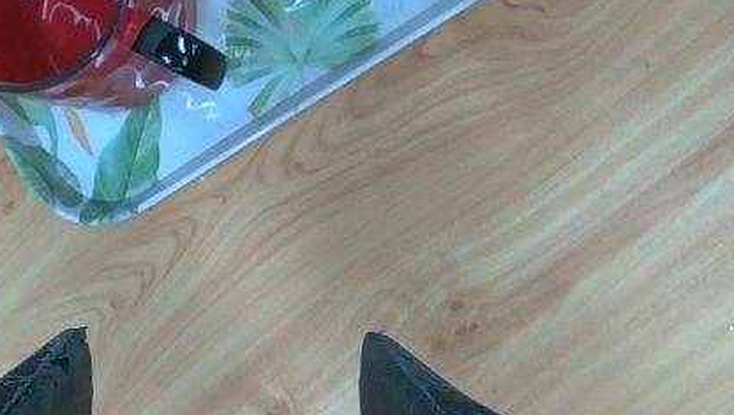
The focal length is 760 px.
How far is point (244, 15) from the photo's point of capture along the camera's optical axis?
344 millimetres

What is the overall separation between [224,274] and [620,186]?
6.76 inches

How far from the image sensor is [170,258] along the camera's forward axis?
0.350 meters

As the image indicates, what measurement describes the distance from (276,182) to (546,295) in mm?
125

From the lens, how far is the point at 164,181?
0.347 m

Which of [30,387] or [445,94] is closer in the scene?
[30,387]

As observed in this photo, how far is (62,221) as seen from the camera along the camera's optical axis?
1.167 ft

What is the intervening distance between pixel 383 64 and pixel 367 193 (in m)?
0.056

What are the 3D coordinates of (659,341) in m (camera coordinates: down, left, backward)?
(0.055, -0.116, -0.331)

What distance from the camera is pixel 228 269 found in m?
0.347

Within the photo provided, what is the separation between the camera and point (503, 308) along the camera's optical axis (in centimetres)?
33.6

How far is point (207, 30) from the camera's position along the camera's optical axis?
1.134ft

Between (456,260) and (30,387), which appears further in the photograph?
(456,260)

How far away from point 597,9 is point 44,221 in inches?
10.43

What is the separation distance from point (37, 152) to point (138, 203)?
0.062 m

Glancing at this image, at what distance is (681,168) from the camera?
1.089ft

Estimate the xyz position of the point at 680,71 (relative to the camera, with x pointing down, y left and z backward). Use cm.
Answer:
(-5.3, -12.2, -33.4)

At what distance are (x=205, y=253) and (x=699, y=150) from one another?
21.0cm

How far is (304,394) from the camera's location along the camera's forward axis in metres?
0.343

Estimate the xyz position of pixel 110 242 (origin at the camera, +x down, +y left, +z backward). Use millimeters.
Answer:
(17, 123, -353)
